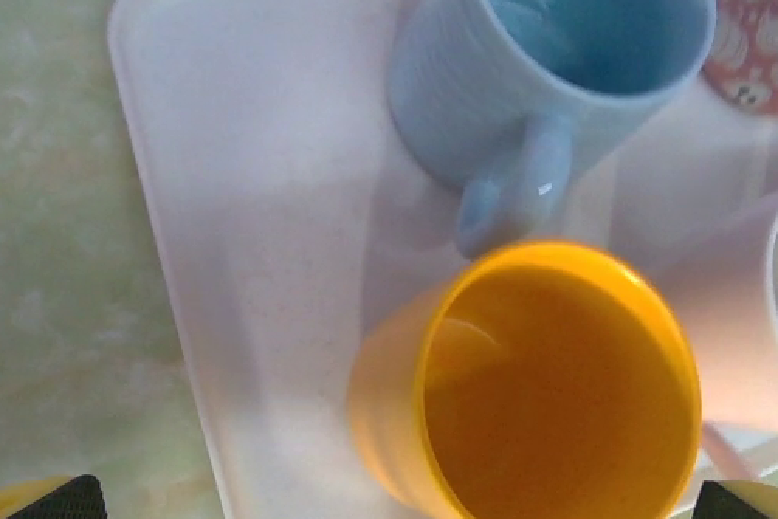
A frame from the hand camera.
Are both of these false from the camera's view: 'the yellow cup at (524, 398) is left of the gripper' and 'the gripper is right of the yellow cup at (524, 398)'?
yes
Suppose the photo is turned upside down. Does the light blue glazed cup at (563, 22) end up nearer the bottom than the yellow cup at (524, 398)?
yes
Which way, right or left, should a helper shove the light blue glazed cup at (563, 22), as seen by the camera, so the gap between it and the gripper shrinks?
left
